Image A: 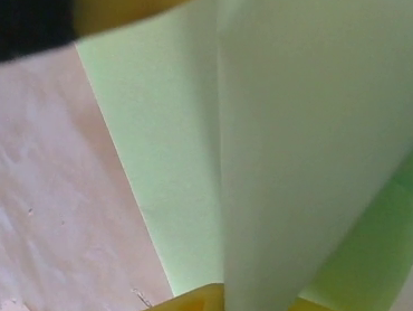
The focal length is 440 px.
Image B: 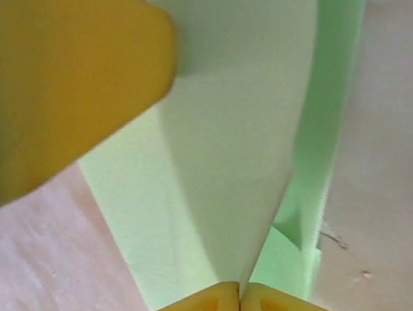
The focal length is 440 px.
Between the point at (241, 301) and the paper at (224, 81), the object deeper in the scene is the paper at (224, 81).
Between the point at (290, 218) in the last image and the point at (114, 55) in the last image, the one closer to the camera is the point at (114, 55) in the last image.
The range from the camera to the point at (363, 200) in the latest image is 8.7 cm.
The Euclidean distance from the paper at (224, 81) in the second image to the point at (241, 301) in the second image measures 4.8 cm.
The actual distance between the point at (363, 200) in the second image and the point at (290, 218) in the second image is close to 1.8 cm.
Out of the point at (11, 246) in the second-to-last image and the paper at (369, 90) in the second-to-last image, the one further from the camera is the point at (11, 246) in the second-to-last image.
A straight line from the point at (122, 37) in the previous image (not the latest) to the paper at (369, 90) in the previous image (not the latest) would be 6.0 cm long.
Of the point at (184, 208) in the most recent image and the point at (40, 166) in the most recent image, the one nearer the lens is the point at (40, 166) in the most recent image.
